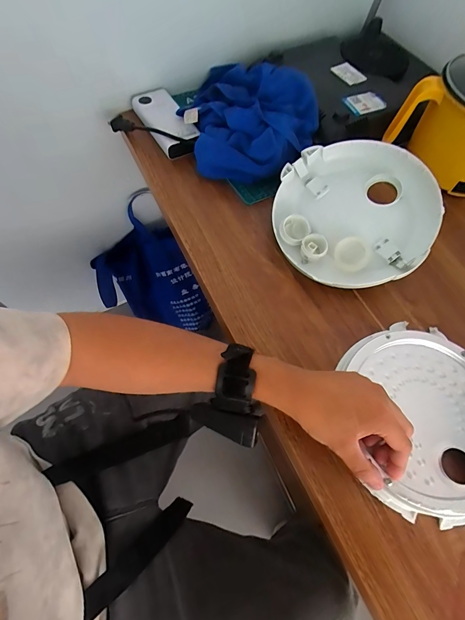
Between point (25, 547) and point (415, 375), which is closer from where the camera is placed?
point (25, 547)

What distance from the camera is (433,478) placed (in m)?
0.327

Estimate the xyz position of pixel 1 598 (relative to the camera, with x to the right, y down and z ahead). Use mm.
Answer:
(-180, 224, 256)

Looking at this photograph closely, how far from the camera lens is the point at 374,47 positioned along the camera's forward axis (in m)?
0.627

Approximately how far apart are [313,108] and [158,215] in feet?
1.653

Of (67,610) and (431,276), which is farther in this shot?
(431,276)

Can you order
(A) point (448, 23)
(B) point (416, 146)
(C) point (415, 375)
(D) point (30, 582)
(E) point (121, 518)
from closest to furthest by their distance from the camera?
1. (D) point (30, 582)
2. (C) point (415, 375)
3. (E) point (121, 518)
4. (B) point (416, 146)
5. (A) point (448, 23)

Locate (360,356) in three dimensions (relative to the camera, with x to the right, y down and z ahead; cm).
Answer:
(14.6, 5.3, 37.6)

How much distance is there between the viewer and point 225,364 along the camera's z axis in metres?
0.308

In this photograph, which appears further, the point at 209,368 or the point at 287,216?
the point at 287,216

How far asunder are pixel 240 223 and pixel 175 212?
97 millimetres

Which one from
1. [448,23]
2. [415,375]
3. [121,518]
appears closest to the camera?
[415,375]

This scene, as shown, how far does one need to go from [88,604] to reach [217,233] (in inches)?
18.12

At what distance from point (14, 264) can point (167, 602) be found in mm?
860

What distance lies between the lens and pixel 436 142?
501mm

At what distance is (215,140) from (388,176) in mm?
255

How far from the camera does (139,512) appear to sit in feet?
1.488

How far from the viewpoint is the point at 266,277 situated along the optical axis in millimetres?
440

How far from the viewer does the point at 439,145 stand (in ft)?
1.645

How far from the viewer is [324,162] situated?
1.558 feet

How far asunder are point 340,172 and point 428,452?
0.369 metres

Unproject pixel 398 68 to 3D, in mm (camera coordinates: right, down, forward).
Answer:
(306, -444, 607)

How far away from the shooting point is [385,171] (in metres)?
0.445
